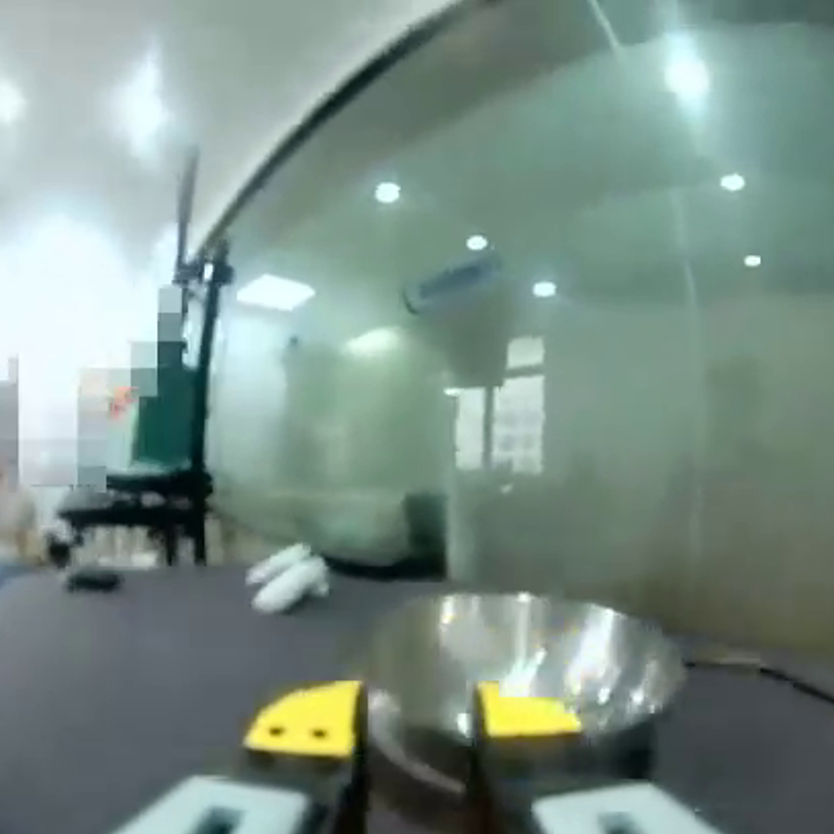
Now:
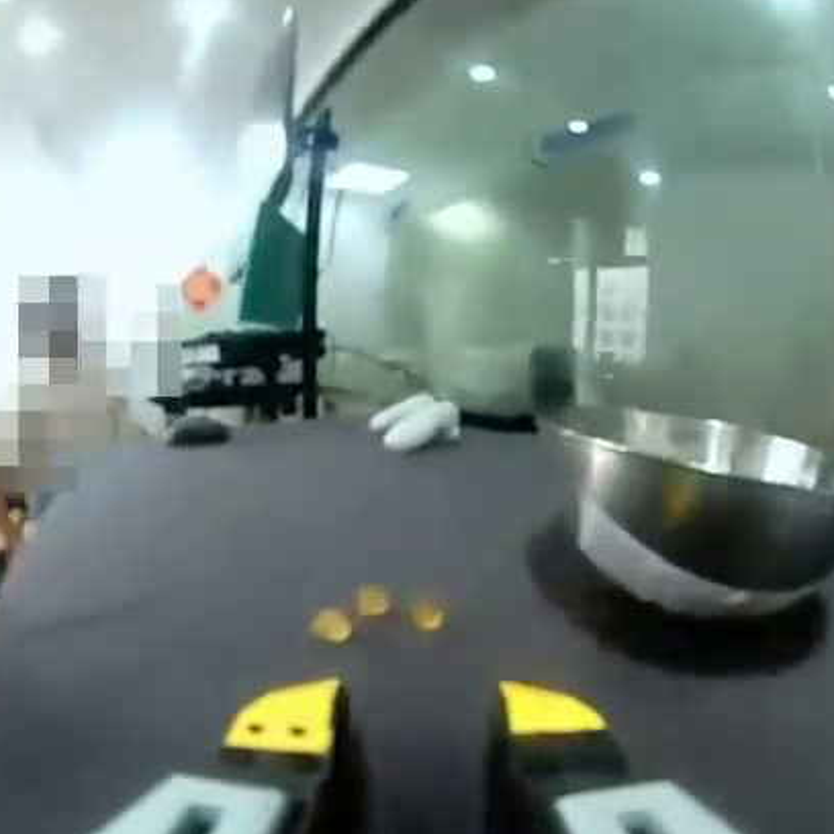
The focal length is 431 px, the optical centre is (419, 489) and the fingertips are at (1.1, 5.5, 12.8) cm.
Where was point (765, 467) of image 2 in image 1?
[581, 640]
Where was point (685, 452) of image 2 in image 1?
[498, 633]
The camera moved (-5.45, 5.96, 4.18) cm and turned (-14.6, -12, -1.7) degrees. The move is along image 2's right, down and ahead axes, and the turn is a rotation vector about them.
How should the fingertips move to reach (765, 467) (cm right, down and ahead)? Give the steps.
Same point in image 1: (581, 640)
Lens distortion: too large to triangulate
Depth ~ 21.8 cm
Right of the camera ~ 23.0 cm
Down from the camera ~ -1.5 cm
From the fingertips = (right, down, depth) - fingertips = (23.0, -1.5, 21.8) - (1.1, 5.5, 12.8) = (21.9, -7.0, 9.0) cm
Between the fingers? no
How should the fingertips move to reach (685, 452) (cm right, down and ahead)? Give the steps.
Same point in image 1: (498, 633)
Lens distortion: too large to triangulate
Depth ~ 25.4 cm
Right of the camera ~ 18.2 cm
Down from the camera ~ -2.6 cm
From the fingertips = (right, down, depth) - fingertips = (18.2, -2.6, 25.4) - (1.1, 5.5, 12.8) = (17.1, -8.1, 12.6) cm
Between the fingers? no
